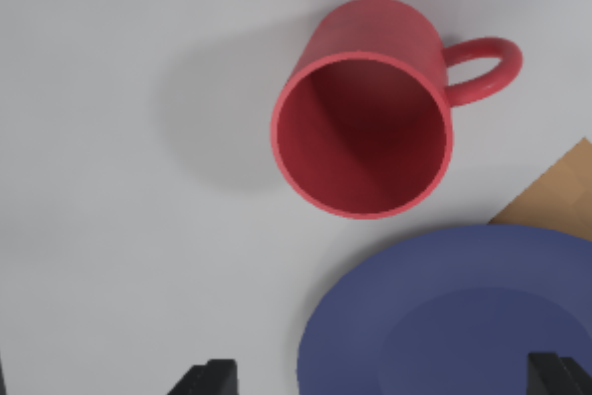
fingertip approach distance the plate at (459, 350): 29.4 centimeters
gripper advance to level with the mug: 24.1 centimeters
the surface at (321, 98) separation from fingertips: 24.9 centimeters
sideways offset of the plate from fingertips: 5.8 centimeters right
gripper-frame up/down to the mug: 4.7 centimeters up
